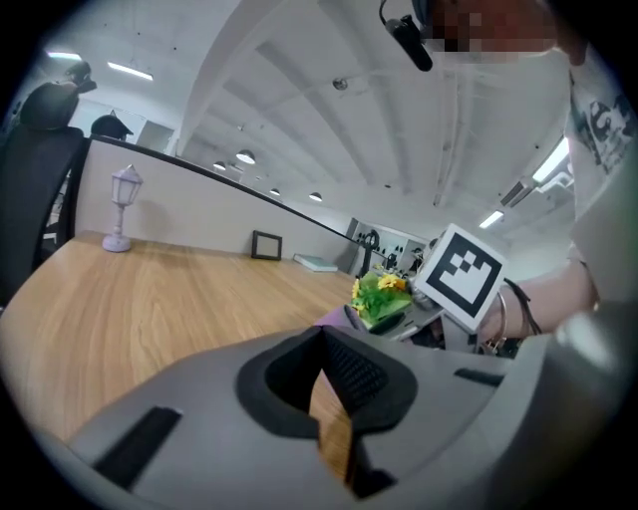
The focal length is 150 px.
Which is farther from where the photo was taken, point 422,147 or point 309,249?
point 422,147

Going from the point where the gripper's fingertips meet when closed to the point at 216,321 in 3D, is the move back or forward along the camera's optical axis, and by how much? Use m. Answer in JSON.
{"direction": "forward", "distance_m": 0.085}

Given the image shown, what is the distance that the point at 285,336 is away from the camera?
0.295 ft

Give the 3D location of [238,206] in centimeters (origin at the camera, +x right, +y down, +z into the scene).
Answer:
(-29.5, -16.9, 49.6)

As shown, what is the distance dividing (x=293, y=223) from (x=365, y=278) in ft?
1.805

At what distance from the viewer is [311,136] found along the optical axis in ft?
11.913

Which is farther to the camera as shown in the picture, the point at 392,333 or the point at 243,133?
the point at 243,133

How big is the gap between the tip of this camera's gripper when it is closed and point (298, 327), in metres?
0.189

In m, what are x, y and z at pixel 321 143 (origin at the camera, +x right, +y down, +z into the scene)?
(0.055, -3.220, 3.849)

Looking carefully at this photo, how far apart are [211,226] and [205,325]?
0.389m

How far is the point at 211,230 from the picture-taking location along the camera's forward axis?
17.69 inches

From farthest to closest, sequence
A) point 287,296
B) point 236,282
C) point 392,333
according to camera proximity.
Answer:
1. point 287,296
2. point 236,282
3. point 392,333

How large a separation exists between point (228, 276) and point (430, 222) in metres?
5.959

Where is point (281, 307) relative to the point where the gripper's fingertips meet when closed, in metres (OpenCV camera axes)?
(-0.093, 0.068, 0.207)

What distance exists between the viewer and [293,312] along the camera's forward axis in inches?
12.45

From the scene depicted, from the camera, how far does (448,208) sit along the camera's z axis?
4.108 m

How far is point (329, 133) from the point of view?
10.971 ft

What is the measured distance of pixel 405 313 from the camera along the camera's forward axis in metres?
0.156

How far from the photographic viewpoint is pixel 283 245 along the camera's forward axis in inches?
29.07

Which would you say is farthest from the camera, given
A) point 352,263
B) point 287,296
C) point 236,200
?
point 352,263

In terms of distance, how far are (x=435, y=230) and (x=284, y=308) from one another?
5835 mm

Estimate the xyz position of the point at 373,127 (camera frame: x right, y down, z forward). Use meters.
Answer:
(1.209, -2.825, 2.694)

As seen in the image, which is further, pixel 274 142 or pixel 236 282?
pixel 274 142

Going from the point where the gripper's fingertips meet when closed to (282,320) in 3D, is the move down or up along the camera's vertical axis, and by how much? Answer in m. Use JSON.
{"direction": "down", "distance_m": 0.077}

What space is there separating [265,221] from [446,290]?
63.3cm

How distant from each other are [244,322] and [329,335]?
192 millimetres

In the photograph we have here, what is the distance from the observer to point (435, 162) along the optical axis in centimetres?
277.7
